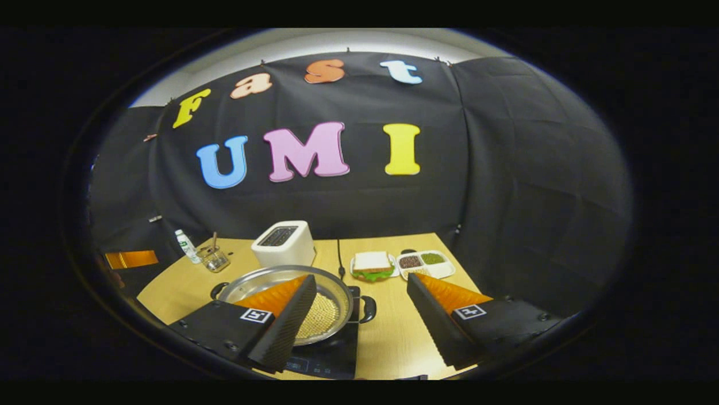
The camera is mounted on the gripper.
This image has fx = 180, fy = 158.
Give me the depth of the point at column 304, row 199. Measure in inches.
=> 28.7 in
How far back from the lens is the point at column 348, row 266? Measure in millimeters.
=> 512 mm
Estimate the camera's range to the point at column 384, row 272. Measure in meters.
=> 0.427 m
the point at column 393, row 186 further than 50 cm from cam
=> Yes
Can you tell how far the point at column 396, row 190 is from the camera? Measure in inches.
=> 28.7 in
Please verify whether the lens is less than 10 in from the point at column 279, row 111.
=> No
